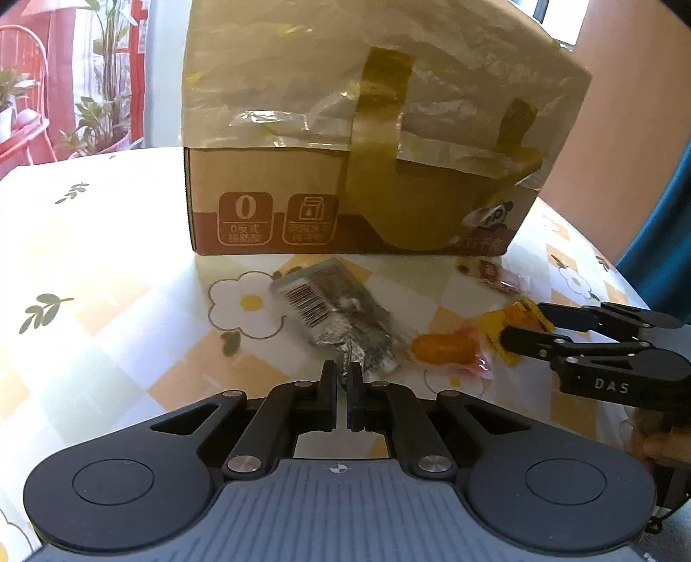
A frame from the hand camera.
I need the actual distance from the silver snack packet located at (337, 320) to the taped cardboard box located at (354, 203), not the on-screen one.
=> 7.3 cm
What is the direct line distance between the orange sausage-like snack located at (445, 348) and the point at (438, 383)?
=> 2.3 cm
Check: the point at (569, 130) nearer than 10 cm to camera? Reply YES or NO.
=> NO
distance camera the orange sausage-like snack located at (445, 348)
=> 19.4 cm
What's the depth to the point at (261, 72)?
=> 13.6 cm
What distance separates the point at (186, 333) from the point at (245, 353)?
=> 3.7 cm
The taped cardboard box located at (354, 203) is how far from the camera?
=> 19.6 cm
